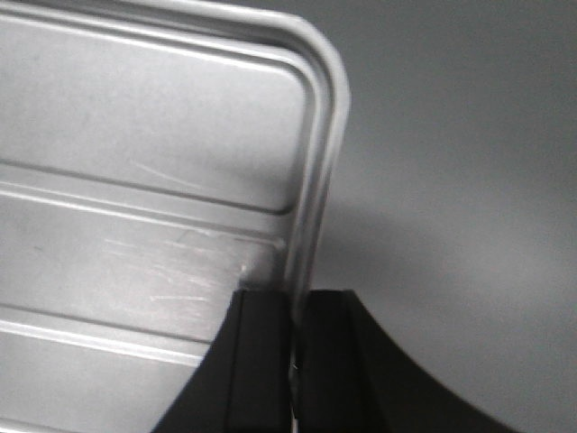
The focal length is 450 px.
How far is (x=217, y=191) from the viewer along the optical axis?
0.117 meters

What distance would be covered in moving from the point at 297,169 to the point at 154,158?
0.037 metres

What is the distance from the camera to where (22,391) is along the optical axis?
5.36 inches

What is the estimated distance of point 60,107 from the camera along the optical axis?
115mm

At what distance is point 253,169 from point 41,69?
5.8 centimetres

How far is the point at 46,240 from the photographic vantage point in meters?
0.124

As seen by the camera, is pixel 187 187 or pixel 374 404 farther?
pixel 187 187

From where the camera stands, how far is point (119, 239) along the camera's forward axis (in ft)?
0.404

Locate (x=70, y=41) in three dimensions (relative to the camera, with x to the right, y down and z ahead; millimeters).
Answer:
(-53, -39, 111)

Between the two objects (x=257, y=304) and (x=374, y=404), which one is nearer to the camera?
(x=374, y=404)

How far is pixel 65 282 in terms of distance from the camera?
12.8 centimetres

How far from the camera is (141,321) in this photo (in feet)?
0.429

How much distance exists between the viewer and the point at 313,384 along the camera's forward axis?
0.082 m

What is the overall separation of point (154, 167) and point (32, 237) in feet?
0.134

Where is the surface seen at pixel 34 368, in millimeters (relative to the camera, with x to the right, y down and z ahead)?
(-75, 50, 134)

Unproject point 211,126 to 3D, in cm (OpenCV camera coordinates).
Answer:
(-1.9, -1.9, 11.4)

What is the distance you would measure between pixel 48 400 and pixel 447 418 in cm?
12.4

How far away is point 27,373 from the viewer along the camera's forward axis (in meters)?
0.135

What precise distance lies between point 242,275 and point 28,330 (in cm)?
6.6

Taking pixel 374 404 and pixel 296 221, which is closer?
pixel 374 404
